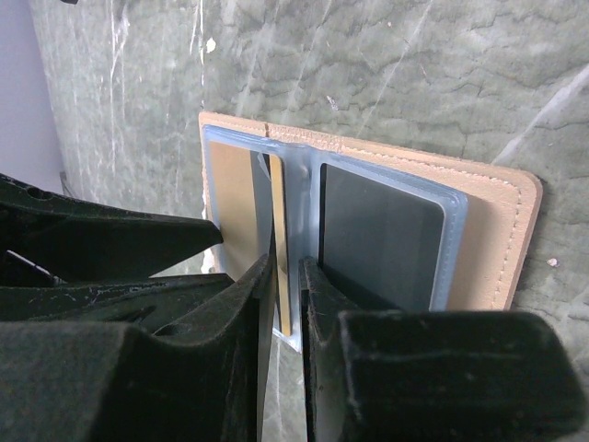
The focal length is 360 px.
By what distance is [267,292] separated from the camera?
11.6 cm

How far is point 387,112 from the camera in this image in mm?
109

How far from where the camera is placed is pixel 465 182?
0.295ft

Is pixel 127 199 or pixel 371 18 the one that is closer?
pixel 371 18

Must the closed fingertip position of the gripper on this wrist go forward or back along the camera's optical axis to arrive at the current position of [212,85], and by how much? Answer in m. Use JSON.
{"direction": "forward", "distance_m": 0.033}

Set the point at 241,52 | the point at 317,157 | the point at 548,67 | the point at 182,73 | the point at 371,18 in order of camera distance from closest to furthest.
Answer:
the point at 548,67, the point at 371,18, the point at 317,157, the point at 241,52, the point at 182,73

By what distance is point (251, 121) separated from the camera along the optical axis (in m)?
0.16

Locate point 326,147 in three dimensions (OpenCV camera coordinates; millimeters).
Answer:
(9, -24, 125)

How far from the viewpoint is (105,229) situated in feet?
0.52

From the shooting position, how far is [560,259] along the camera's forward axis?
0.08 metres

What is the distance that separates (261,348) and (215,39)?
0.468 ft

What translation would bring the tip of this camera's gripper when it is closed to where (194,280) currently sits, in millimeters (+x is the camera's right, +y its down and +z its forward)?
(-44, 10, 9)

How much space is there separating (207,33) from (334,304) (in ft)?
0.49

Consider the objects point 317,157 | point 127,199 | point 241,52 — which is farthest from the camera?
point 127,199

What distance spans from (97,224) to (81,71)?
301 millimetres

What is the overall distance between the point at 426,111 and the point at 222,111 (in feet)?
0.37

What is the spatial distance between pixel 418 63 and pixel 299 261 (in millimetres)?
81

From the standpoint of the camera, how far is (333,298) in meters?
0.10

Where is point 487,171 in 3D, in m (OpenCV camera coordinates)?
(0.045, -0.011, 0.086)

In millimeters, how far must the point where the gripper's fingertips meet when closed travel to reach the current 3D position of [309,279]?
38

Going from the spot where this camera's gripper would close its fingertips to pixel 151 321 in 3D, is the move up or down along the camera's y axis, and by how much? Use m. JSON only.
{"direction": "down", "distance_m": 0.024}

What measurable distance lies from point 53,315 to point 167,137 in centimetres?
14.7

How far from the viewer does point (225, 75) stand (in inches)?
6.74

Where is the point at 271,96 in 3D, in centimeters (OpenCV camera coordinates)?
(-1.2, -5.0, 14.9)

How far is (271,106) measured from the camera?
5.91 inches
